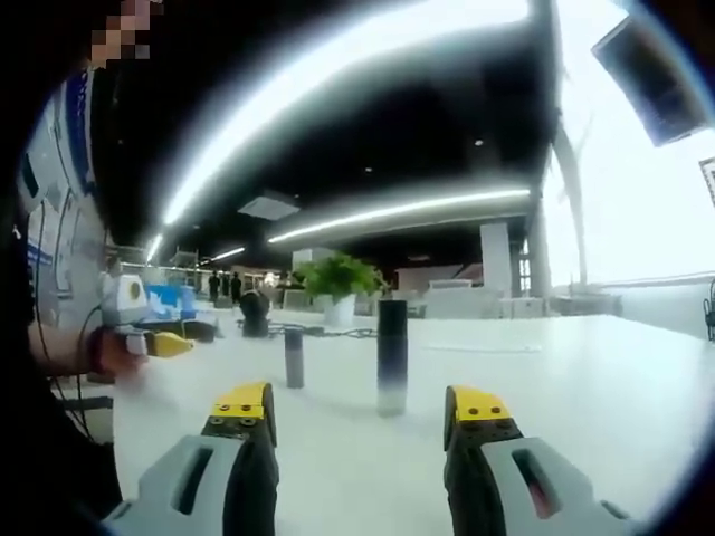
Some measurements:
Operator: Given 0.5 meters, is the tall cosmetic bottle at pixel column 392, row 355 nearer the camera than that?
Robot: Yep.
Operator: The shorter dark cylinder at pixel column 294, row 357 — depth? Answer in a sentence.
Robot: The photo places the shorter dark cylinder at pixel column 294, row 357 at a depth of 0.29 meters.
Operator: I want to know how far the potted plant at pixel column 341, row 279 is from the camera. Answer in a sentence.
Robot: The camera sees the potted plant at pixel column 341, row 279 at a depth of 0.94 meters.
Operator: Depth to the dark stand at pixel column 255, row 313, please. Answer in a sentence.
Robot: The dark stand at pixel column 255, row 313 appears at a camera distance of 0.62 meters.
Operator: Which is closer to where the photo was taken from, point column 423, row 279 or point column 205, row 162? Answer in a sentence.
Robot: The nearer to the camera, of point column 423, row 279 and point column 205, row 162, is point column 205, row 162.
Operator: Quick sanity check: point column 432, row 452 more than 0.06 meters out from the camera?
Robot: Yep.
